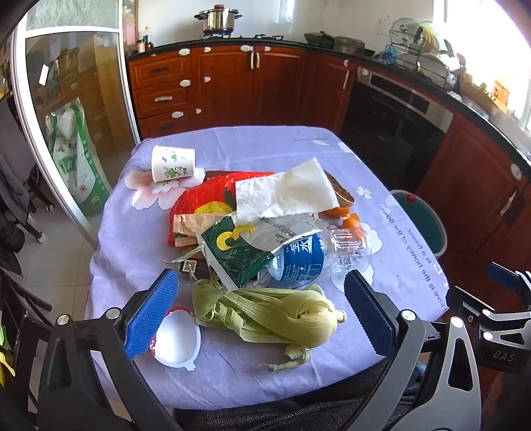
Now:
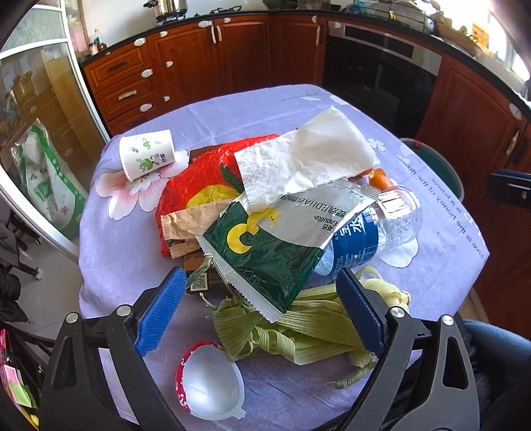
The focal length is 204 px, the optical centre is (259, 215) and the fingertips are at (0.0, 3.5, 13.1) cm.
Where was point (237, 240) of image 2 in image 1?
[223, 242]
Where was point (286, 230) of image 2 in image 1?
[255, 240]
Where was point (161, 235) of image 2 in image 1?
[171, 228]
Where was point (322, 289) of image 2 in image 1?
[275, 290]
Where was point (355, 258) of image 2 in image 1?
[301, 269]
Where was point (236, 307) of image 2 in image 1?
[210, 284]
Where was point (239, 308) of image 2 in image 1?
[212, 285]
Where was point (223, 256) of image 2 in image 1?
[211, 251]
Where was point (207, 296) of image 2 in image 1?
[193, 274]
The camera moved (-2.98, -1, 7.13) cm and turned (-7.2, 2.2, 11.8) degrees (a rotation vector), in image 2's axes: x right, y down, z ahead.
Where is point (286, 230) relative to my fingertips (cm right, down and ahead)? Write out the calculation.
Same point in image 1: (255, 240)
Lens distortion: small
With the camera's turn undone = (255, 240) rotated by (7.2, -2.2, -11.8) degrees = (250, 216)
Parallax in x = 250 - 286 = -36 px
Pixels from centre = 250 - 259 = -9 px
Depth = (focal length * move right - pixels from centre * move ahead) / parallax = (204 * (-2.98) - (-9) * 7.13) / (-36) = (-607.92 - (-64.17)) / (-36) = -543.75 / (-36) = 15.1 cm
Right of the camera = (x - centre x) * depth / focal length = (286 - 259) * 15.1 / 204 = 2.0 cm
Down from the camera = (y - centre y) * depth / focal length = (230 - 215) * 15.1 / 204 = 1.1 cm
Offset = (right, down, depth) - fingertips = (2.0, 1.1, 15.1) - (0.0, 3.5, 13.1) = (2.0, -2.4, 2.0) cm
If I closed now, would that point be between the fingertips? no
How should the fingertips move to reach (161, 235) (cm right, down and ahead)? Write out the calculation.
Same point in image 1: (171, 228)
Lens distortion: too large to triangulate
Depth by eye ~ 21.6 cm
Right of the camera ~ -11.3 cm
Down from the camera ~ 2.3 cm
Offset = (right, down, depth) - fingertips = (-11.3, 2.3, 21.6) - (0.0, 3.5, 13.1) = (-11.3, -1.2, 8.5) cm
If I closed now, would that point be between the fingertips? no
